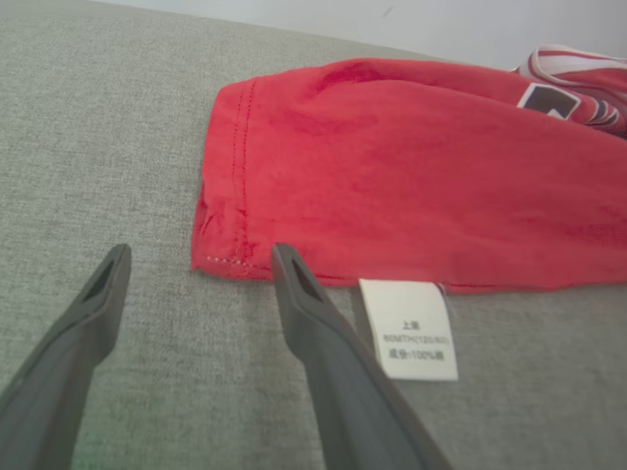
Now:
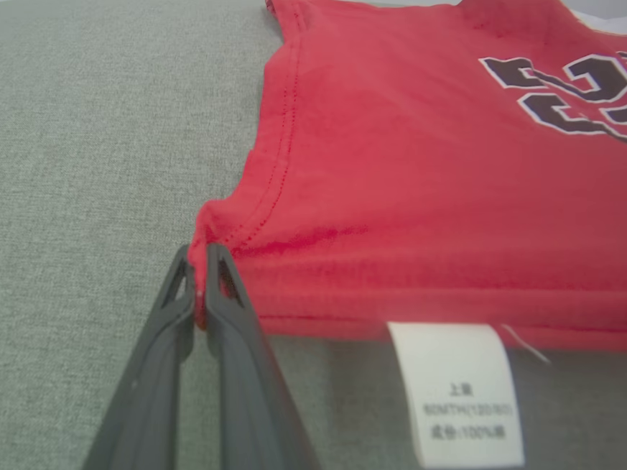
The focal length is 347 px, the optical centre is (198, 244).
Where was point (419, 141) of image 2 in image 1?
[366, 260]
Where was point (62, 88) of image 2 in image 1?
out of view
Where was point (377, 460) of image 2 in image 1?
out of view
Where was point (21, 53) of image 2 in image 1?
out of view
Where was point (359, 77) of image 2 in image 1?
[297, 154]
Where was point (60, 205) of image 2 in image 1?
out of view
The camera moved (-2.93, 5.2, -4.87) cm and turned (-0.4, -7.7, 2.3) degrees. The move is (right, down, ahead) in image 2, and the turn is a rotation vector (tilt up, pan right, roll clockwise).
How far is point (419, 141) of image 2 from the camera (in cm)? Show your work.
Same point in image 1: (366, 260)
Lens distortion: small
Without the rotation = (366, 260) rotated by (0.4, 7.7, -2.3) degrees = (428, 250)
Parallax in y = 250 − 141 = 109 px
Pixels from centre = 250 − 244 = 6 px
Depth = (focal length × move down − pixels from centre × move ahead) ÷ parallax = (347 × 5.2 − 6 × (-4.87)) ÷ 109 = (1804.4 − (-29.22)) ÷ 109 = 1833.62 ÷ 109 = 16.8 cm
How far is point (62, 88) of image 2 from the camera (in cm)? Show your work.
Same point in image 1: out of view, so can't triangulate
Depth ≈ 20.8 cm
